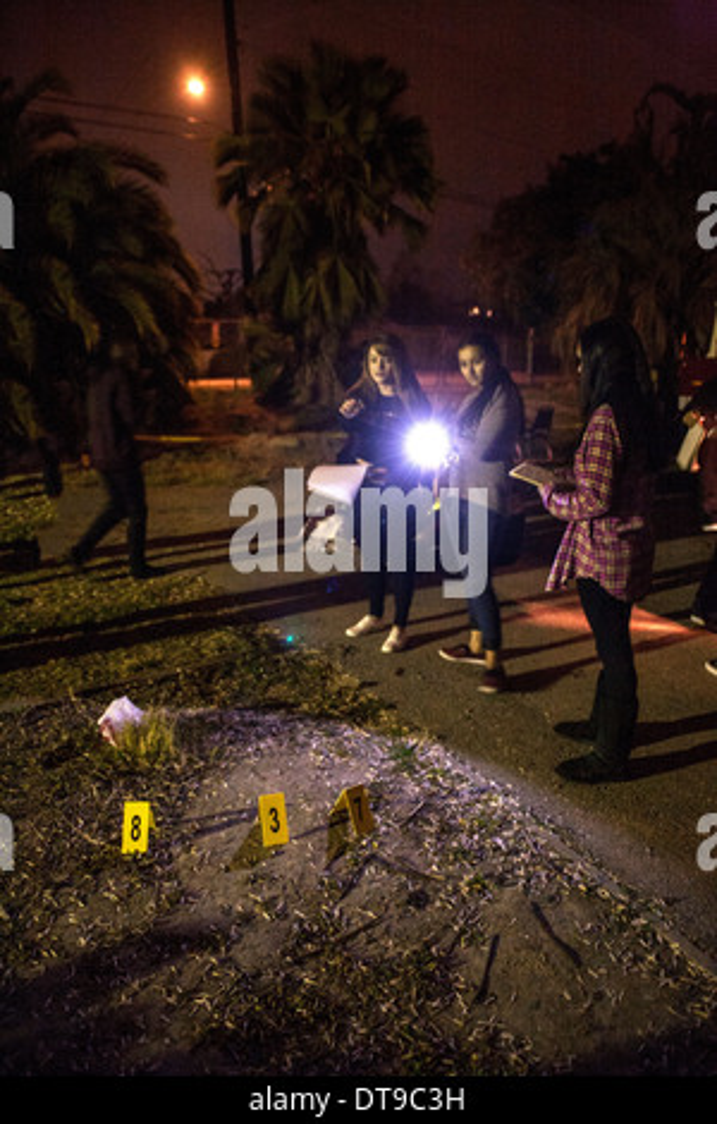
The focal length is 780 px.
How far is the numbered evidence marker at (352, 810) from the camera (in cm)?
323.5
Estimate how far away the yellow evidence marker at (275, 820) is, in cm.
317.0
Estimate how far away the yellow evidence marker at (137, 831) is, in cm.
319.9
